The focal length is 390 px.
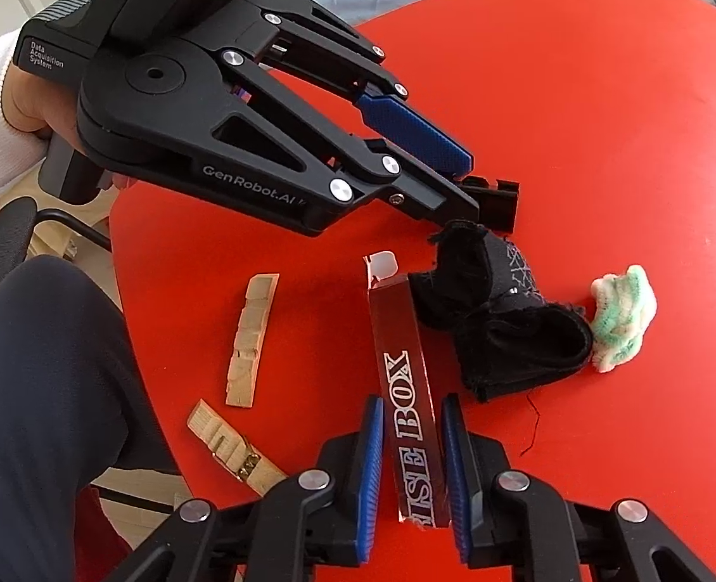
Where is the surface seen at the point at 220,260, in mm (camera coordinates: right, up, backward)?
(-69, 16, -186)

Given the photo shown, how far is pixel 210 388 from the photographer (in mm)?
153

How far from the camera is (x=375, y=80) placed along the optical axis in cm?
14.6

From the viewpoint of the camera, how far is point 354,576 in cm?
10.6

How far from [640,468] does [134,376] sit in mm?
343

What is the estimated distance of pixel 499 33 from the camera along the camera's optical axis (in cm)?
23.9

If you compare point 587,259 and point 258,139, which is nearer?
point 258,139

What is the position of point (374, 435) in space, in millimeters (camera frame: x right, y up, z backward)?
(4, -37, -97)

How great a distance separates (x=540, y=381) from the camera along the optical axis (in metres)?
0.108

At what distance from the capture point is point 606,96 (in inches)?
7.16

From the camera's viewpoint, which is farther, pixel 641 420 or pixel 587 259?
pixel 587 259

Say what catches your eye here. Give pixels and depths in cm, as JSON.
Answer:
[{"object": "green-white fuzzy wad", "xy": [625, 312], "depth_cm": 10.7}, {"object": "black sock", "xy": [505, 319], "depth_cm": 10.3}, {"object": "narrow red box", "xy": [410, 407], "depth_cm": 11.2}]

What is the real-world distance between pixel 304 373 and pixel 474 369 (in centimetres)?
6.6

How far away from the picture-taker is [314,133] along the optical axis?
0.108 meters

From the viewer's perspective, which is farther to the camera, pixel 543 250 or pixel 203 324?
pixel 203 324

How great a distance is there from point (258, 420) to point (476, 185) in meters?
0.131

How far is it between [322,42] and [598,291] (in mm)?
140

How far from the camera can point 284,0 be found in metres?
0.125
